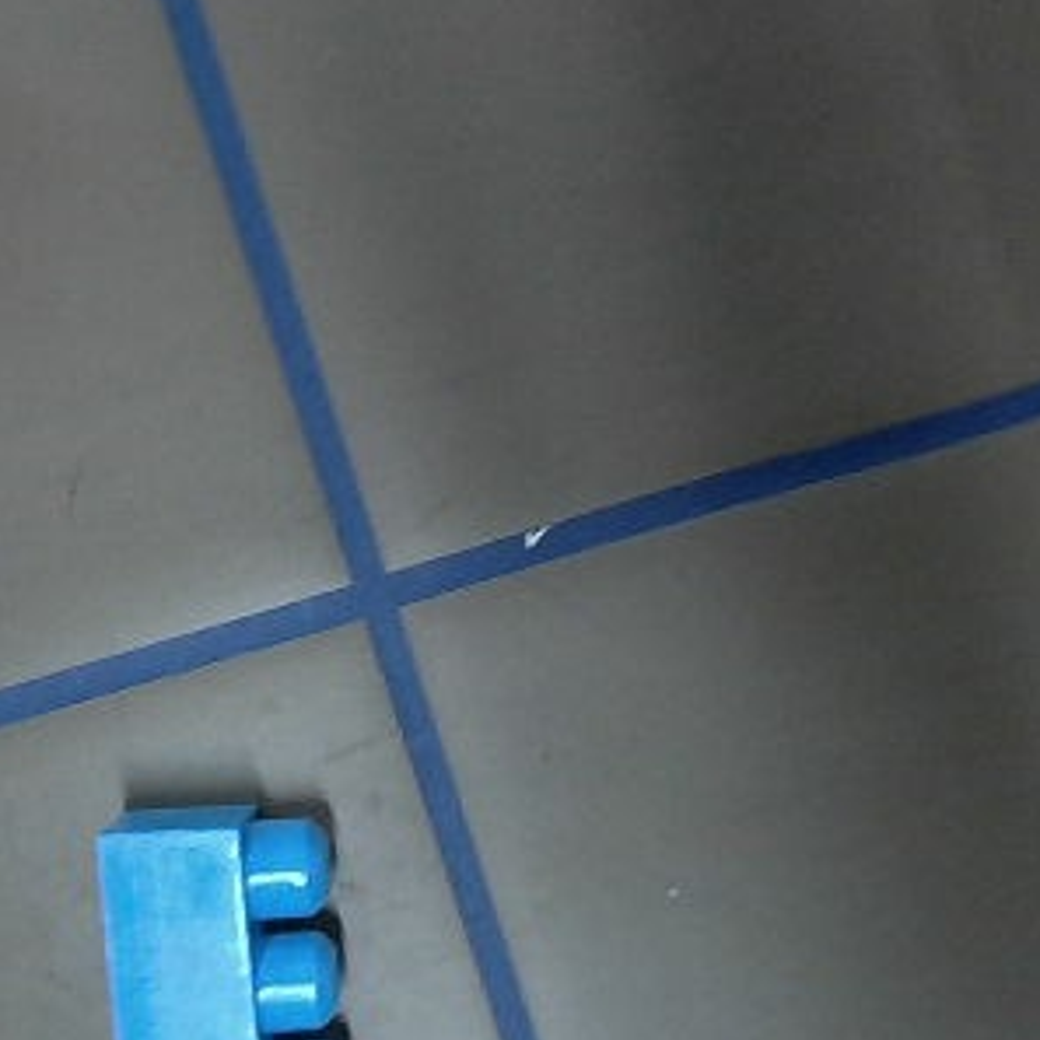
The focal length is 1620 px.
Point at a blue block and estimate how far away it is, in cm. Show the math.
Position in the image: (215, 992)
Opposite edges: (113, 996), (336, 978)
Apparent size = √((336 - 113)² + (996 - 978)²) = 224 px
Physical size ≈ 5.9 cm
Depth = focal length × physical size / apparent size = 1620 × 5.9 / 224 = 42.7 cm
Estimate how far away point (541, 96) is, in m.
0.44
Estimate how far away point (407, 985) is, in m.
0.47
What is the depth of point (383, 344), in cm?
44.3
